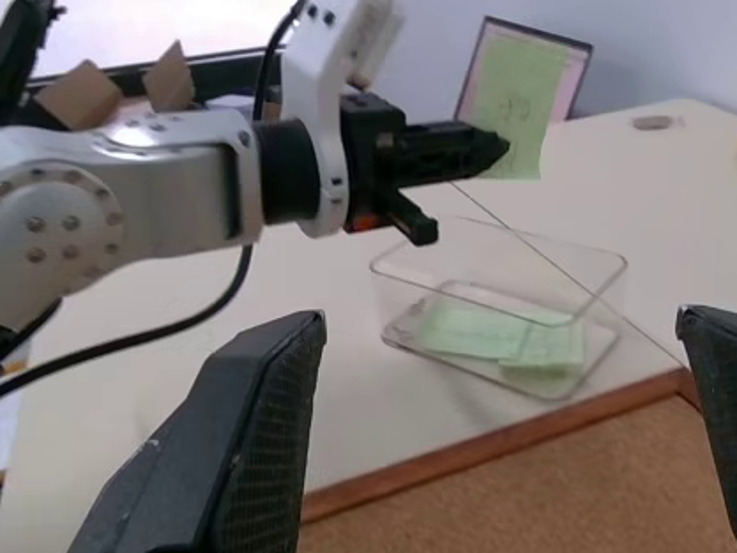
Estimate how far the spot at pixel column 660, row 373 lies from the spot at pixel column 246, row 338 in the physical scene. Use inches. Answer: About 13.9 inches, straight-line.
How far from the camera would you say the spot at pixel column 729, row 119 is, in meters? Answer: Maybe 0.803 meters.
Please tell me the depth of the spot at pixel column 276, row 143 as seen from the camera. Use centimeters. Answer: 31.6 centimeters.
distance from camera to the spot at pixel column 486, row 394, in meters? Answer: Its depth is about 0.426 meters.
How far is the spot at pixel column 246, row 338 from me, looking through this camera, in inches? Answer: It's 3.5 inches away.
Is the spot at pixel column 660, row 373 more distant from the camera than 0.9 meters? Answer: no
